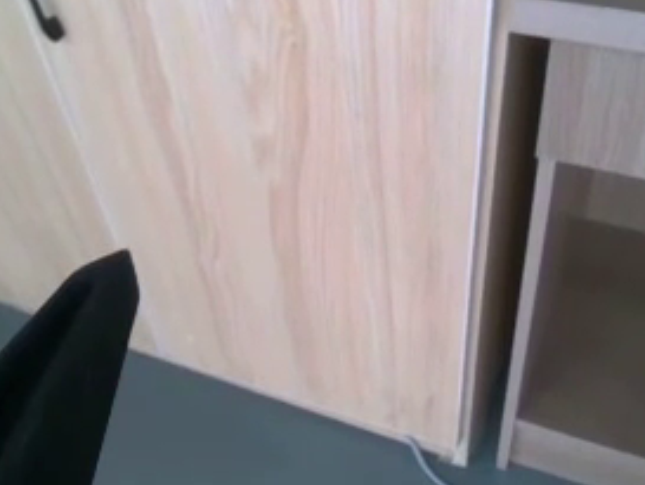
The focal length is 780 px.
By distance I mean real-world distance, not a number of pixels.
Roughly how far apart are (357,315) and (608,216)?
1.535ft

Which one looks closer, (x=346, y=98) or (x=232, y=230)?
(x=346, y=98)

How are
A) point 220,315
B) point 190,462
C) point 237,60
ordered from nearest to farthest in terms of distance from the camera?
1. point 237,60
2. point 220,315
3. point 190,462

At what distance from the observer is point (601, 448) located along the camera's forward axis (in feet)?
2.955

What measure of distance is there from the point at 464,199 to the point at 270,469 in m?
0.515

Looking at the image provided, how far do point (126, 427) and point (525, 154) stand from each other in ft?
2.182

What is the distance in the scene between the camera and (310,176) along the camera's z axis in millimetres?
719

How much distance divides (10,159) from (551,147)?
59.0cm

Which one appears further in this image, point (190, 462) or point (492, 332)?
point (190, 462)

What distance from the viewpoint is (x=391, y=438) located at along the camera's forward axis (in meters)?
1.028

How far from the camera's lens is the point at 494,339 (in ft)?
2.798

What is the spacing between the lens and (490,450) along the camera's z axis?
1.014m

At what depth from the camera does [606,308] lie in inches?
40.13

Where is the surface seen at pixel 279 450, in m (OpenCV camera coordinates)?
(-0.055, 0.278, 1.030)

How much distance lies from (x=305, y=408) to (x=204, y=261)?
0.304m

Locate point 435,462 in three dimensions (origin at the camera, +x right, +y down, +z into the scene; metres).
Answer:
(0.151, 0.290, 1.009)

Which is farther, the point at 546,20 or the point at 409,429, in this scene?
the point at 409,429

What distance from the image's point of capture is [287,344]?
0.922 metres

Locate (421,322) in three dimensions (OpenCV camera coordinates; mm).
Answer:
(104, 84, 799)

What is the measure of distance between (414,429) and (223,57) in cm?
50.6

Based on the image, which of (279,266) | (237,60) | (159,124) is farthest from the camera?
(279,266)

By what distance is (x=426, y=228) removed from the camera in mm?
707

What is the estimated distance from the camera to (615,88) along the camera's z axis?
22.10 inches
